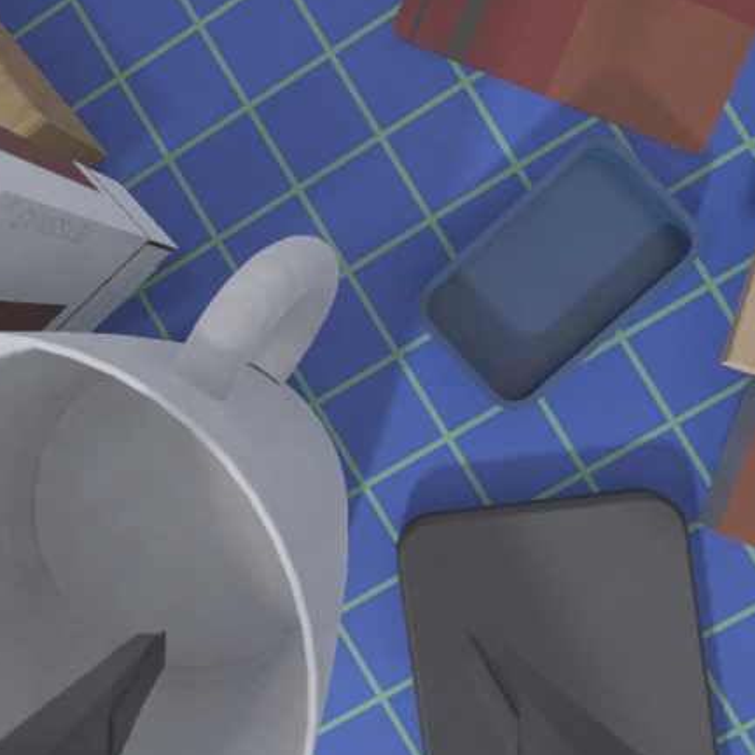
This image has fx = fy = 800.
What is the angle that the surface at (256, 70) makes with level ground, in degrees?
0°.
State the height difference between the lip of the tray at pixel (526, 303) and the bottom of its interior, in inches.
0.4 inches.
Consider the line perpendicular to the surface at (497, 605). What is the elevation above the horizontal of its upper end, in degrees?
90°.
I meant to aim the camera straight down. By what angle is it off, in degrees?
5°.
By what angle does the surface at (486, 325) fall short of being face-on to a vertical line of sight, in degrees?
0°.
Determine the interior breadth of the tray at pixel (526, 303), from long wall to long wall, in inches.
1.4 inches.
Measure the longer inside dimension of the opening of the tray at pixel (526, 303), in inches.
2.4 inches.
